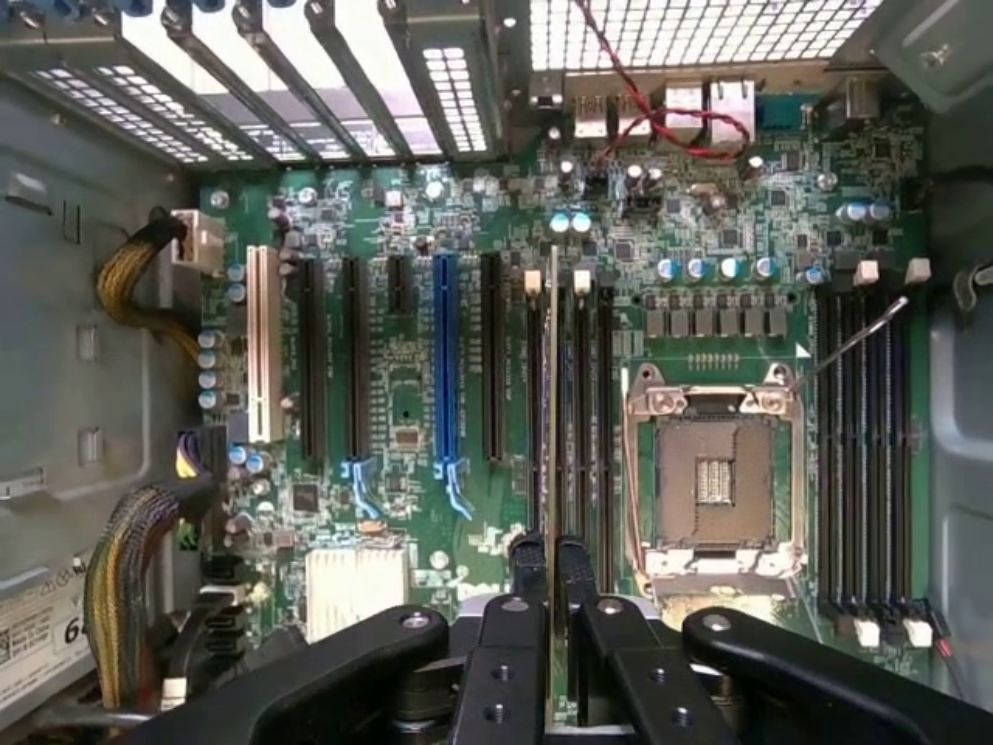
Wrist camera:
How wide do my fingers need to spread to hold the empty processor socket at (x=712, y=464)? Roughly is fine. 5 cm.
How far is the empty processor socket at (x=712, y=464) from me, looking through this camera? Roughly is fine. 26 cm.
